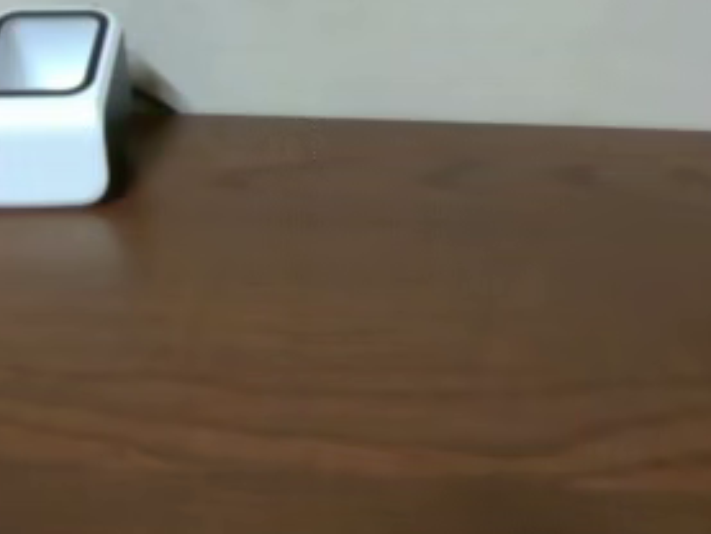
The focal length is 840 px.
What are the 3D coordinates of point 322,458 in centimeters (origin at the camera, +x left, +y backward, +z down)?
(1.3, -33.2, 7.5)

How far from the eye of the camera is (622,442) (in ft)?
1.098

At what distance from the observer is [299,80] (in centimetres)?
59.5

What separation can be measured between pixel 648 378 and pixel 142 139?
38.1 centimetres

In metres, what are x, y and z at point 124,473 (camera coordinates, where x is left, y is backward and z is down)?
(0.089, -0.329, 0.080)

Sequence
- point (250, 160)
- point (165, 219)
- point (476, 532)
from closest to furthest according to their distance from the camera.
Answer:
point (476, 532), point (165, 219), point (250, 160)

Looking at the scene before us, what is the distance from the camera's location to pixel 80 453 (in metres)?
0.337

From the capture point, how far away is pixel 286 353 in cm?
38.7

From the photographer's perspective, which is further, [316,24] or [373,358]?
[316,24]

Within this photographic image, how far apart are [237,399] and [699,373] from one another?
20.6 cm

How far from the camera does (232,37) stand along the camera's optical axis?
584 millimetres

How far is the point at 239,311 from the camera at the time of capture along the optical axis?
415 millimetres

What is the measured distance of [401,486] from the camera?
1.049ft

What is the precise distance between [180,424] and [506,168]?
289 millimetres

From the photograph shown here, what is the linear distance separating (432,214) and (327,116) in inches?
6.06

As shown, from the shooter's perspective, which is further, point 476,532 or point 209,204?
point 209,204

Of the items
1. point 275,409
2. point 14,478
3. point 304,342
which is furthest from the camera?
point 304,342

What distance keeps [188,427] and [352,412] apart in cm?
6.8

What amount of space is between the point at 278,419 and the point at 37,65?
28.0 centimetres

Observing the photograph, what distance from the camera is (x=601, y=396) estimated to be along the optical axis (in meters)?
0.359

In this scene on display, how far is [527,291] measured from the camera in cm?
42.6

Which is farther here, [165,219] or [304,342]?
[165,219]

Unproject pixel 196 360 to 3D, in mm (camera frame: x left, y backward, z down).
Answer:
(72, -385, 42)
